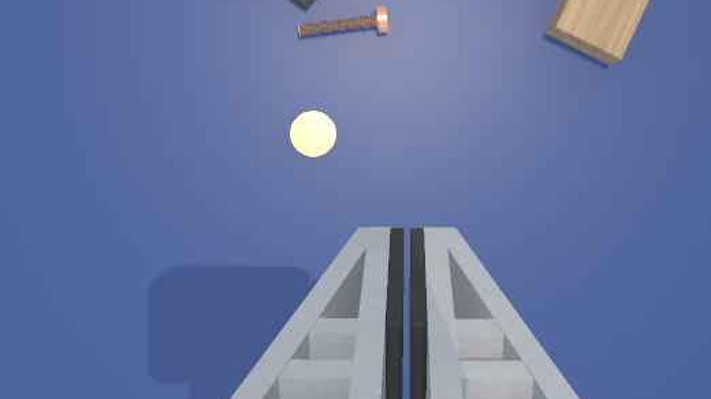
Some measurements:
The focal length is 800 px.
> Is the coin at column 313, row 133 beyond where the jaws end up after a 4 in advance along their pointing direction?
Yes.
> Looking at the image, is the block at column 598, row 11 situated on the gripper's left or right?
Pretty sure it's right.
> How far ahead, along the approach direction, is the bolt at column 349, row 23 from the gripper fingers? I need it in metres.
0.225 m.
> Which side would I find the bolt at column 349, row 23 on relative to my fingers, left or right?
Left, that's it.
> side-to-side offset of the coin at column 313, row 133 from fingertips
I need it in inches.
That's 1.6 in left.
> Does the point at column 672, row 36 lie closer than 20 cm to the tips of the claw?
No.
